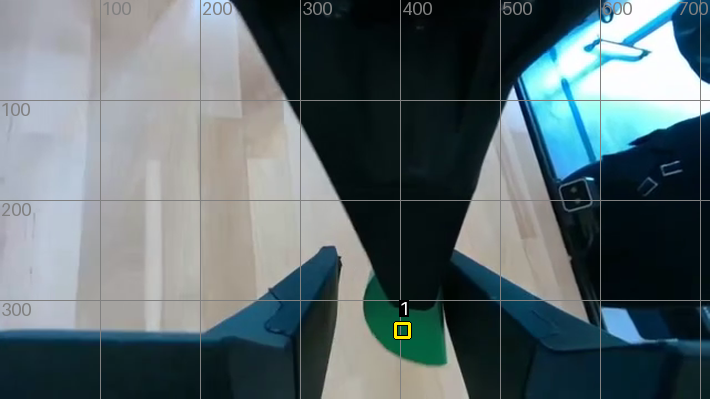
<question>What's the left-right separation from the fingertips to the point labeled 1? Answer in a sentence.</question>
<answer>The left/right displacement of the point labeled 1 relative to the tool tip is 0.3 cm right.</answer>
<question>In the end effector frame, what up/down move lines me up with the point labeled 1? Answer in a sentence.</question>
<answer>The up/down offset of the point labeled 1 from the tool axis, in the end effector's frame, is 1.5 cm down.</answer>
